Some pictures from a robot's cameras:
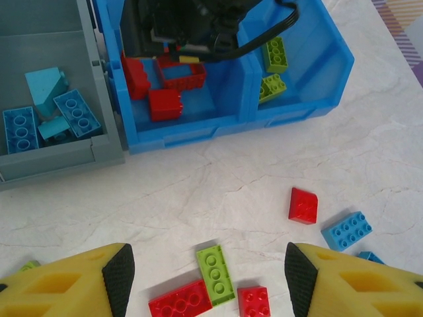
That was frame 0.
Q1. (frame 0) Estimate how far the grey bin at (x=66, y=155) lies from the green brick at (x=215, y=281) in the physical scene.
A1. 21.9 centimetres.

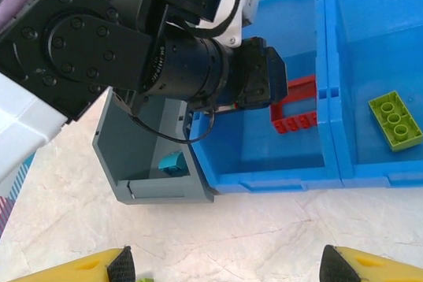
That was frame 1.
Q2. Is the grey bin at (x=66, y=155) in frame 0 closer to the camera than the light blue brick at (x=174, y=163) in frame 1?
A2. Yes.

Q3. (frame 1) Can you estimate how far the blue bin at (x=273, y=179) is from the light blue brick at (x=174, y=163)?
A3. 16.3 centimetres.

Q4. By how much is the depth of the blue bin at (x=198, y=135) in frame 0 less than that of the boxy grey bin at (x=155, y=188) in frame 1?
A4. 8.2 centimetres.

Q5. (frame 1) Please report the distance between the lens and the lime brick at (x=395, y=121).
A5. 34.6 centimetres.

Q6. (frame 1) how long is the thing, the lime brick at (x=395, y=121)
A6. 6.8 centimetres.

